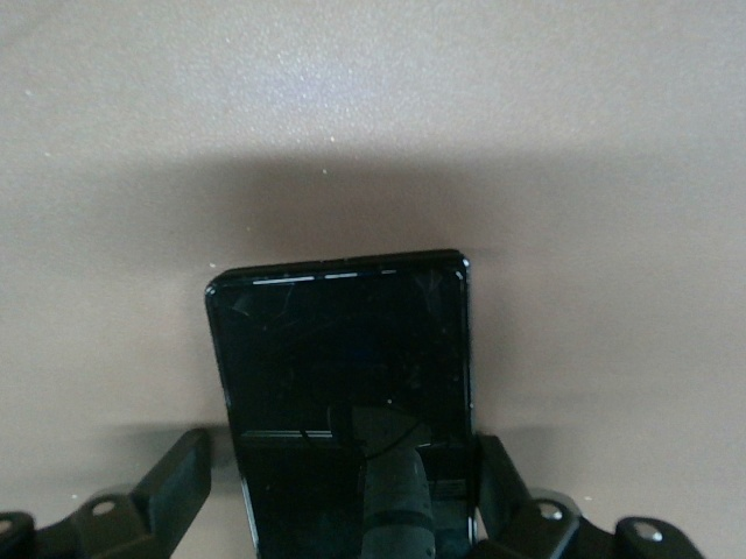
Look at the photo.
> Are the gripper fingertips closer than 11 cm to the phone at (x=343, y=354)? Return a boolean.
True
